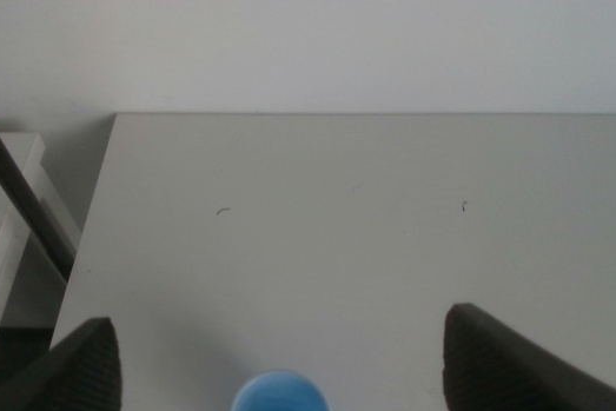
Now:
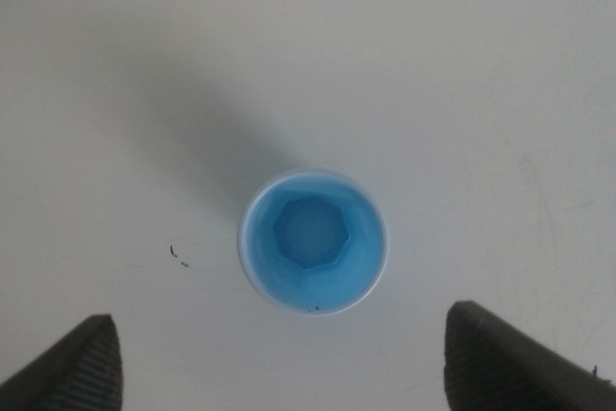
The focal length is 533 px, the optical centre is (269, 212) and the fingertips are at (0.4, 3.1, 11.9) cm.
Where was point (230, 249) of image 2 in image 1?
out of view
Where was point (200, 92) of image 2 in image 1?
[201, 334]
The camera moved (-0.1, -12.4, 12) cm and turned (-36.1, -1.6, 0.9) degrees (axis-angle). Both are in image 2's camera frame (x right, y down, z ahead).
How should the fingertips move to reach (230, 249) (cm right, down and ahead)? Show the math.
In image 1: out of view, so can't triangulate
Estimated depth ~ 33.5 cm
Right of the camera = (x - centre x) * depth / focal length = (230 - 269) * 33.5 / 533 = -2.5 cm
Down from the camera = (y - centre y) * depth / focal length = (249 - 212) * 33.5 / 533 = 2.3 cm
From the fingertips = (right, down, depth) - fingertips = (-2.5, 2.3, 33.5) - (0.4, 3.1, 11.9) = (-2.9, -0.8, 21.6) cm
Between the fingers? no
